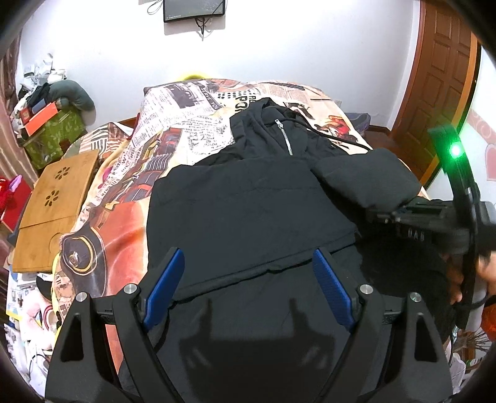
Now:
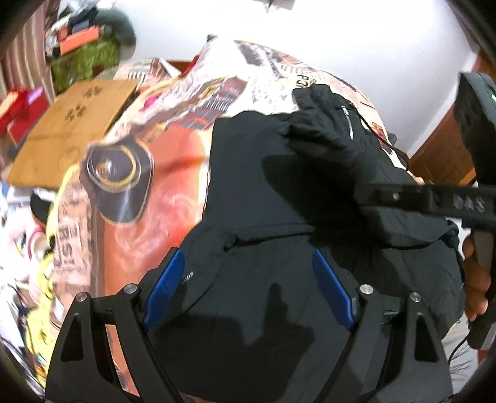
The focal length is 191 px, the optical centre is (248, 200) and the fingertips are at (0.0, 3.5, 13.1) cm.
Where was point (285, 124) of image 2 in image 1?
[212, 168]
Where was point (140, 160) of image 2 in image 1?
[94, 246]
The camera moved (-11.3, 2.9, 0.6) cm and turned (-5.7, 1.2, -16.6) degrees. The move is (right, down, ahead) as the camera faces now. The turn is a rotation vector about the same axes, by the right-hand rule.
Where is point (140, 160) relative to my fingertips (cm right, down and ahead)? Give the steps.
Match in image 1: (94, 246)
Lens distortion: too large to triangulate
Depth ~ 20.8 cm
Right of the camera ~ -13.6 cm
Down from the camera ~ -5.0 cm
Offset = (right, down, depth) - fingertips = (-13.6, -5.0, 20.8) - (0.0, 3.5, 13.1) = (-13.6, -8.5, 7.7) cm
If I closed now, would that point be between the fingertips? no
